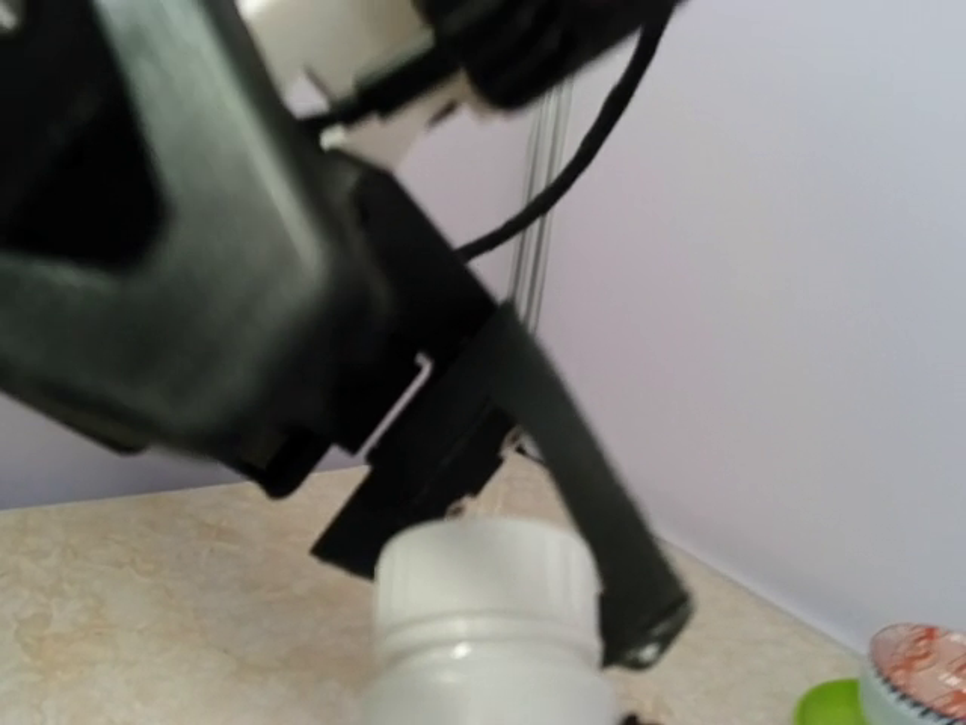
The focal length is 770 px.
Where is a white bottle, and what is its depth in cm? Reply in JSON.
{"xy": [483, 627], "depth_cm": 8.4}
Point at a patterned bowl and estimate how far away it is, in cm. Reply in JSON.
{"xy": [926, 663], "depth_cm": 49.3}
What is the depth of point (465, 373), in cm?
16.3
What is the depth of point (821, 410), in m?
0.658
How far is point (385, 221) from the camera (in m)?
0.139
